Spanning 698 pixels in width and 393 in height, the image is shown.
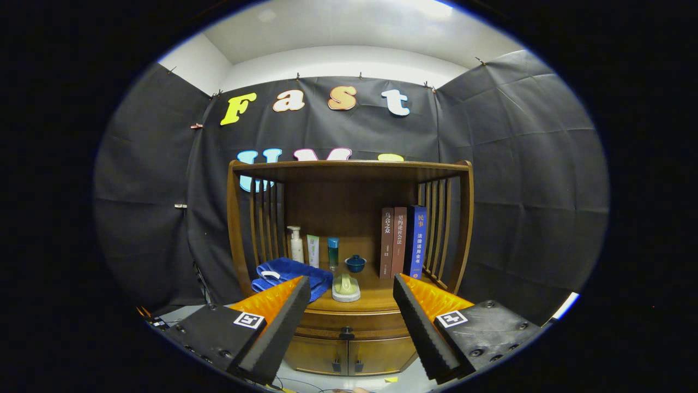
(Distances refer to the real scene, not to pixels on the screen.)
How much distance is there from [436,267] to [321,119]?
3.853 ft

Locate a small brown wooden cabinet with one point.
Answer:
[349,349]

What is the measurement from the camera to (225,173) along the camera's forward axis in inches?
39.47

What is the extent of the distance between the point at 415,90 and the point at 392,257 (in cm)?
146.0

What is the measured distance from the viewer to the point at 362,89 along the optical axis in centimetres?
111.5

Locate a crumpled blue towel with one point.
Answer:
(292, 275)

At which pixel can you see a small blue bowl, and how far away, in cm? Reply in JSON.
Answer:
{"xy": [355, 263], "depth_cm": 57.7}

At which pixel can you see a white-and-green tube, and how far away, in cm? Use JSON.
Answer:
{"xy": [313, 250], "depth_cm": 60.6}

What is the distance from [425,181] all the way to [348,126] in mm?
759

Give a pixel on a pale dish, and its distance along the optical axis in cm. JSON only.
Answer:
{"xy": [346, 288], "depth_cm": 41.6}

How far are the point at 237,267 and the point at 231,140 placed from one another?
115.9cm

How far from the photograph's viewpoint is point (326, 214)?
0.700m

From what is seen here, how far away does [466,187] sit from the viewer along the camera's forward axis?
0.354m

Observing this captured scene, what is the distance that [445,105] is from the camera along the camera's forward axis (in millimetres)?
1044

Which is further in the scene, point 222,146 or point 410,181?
point 222,146

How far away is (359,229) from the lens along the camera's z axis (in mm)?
697

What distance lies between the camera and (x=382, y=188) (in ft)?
2.279

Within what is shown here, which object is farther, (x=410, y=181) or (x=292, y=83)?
(x=292, y=83)

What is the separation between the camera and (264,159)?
1.042 metres

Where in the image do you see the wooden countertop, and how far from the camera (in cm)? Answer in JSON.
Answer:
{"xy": [376, 292], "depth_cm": 45.2}

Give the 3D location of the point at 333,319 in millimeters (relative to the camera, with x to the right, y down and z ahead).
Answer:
(-47, 314, 338)

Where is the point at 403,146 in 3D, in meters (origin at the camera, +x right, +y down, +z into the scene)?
(0.333, -0.432, 1.094)

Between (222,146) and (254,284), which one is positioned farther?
(222,146)
